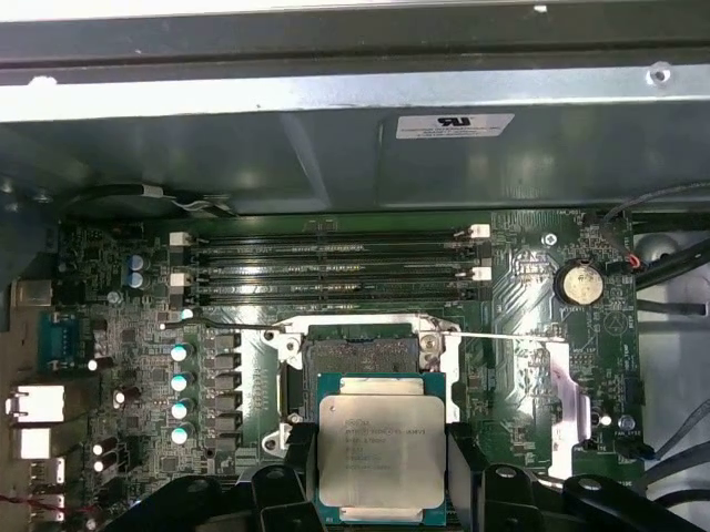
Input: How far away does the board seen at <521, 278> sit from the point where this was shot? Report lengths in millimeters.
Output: 227 millimeters
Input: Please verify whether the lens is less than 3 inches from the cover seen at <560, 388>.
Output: nope
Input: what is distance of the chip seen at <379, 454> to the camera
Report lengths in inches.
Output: 5.9 inches
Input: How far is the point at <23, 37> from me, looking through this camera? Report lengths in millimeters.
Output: 83 millimeters
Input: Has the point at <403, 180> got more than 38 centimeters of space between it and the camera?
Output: nope
